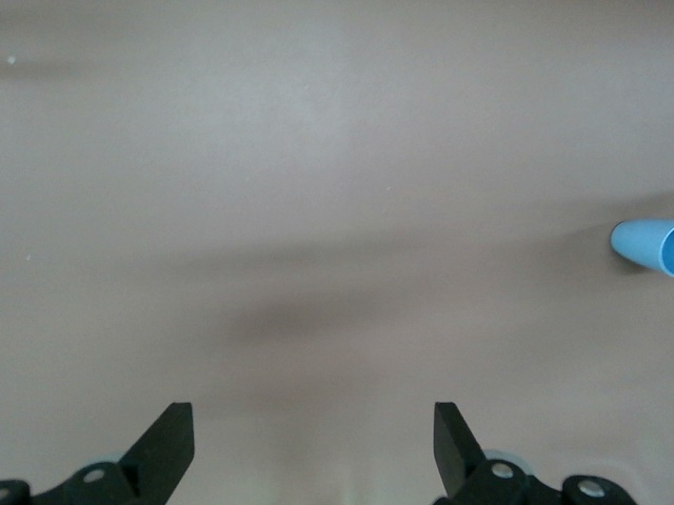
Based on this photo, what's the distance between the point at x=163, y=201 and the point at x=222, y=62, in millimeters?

197 millimeters

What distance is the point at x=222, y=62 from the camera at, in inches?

20.3 inches

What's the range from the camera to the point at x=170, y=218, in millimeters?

557 millimeters

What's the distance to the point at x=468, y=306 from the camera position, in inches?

25.3 inches

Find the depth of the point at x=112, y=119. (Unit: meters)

0.517 meters

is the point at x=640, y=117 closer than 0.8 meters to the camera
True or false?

true

